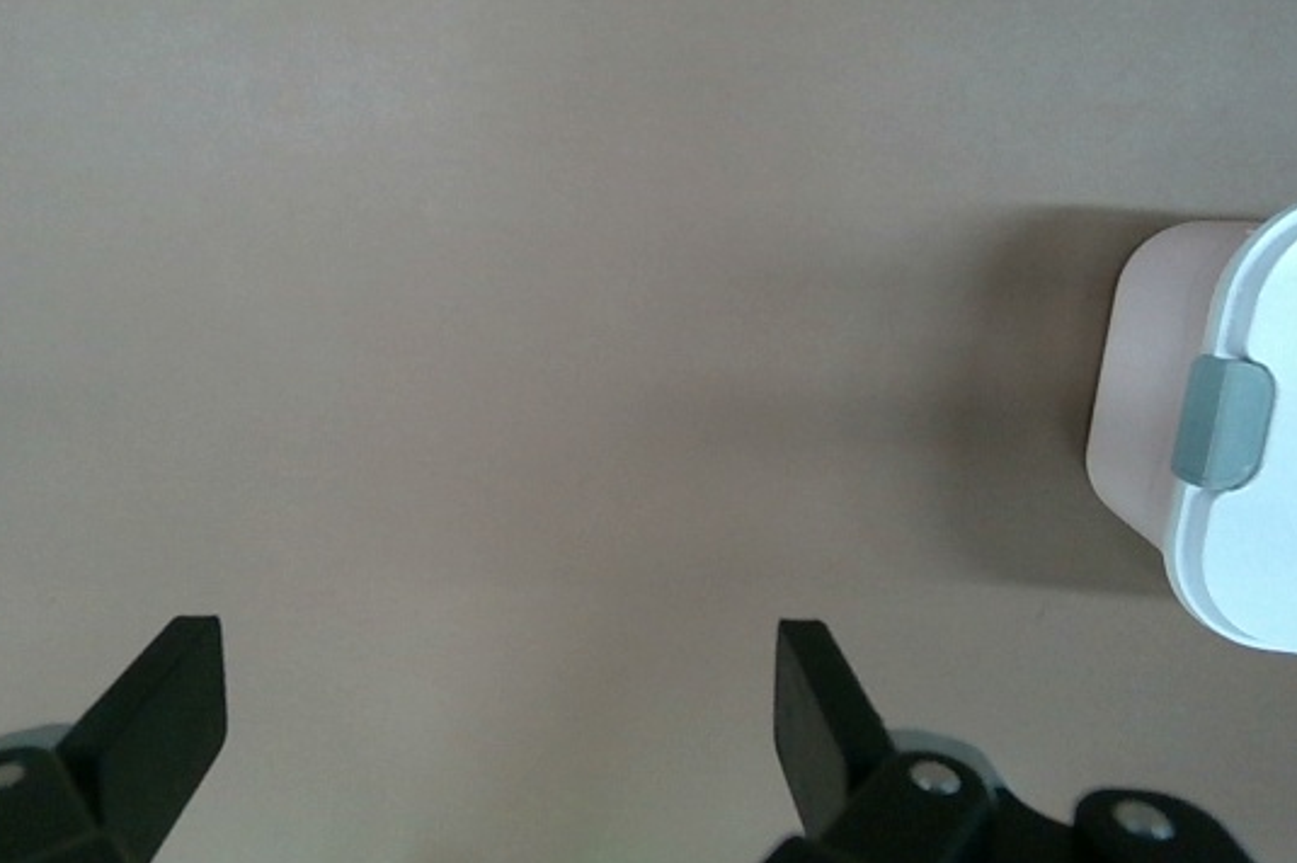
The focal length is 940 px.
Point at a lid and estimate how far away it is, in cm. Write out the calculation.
Position in the image: (1247, 524)
Opposite edges: (1246, 246), (1246, 641)
Span in the image = 641 − 246 = 395 px
Real span ≈ 20.6 cm
Distance from the camera = focal length × real span ÷ span in the image = 940 × 20.6 ÷ 395 = 49.0 cm
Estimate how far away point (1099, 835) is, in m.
0.094
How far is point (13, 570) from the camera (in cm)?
64.3
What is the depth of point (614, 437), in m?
0.621
